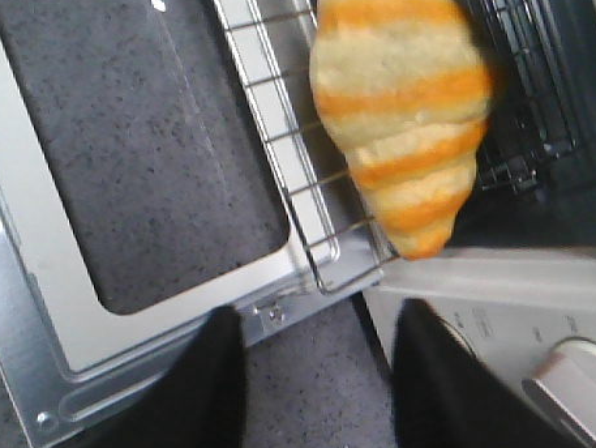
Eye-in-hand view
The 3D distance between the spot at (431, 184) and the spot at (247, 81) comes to 9.4 cm.
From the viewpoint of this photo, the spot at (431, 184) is 24.3 cm away.
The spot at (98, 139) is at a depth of 28.9 cm.
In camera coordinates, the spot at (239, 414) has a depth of 9.7 cm.
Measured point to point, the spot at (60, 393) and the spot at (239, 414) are 17.5 cm apart.
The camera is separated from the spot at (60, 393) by 24.9 cm.
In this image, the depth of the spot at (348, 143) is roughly 23.9 cm.
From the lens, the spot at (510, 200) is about 34.5 cm away.
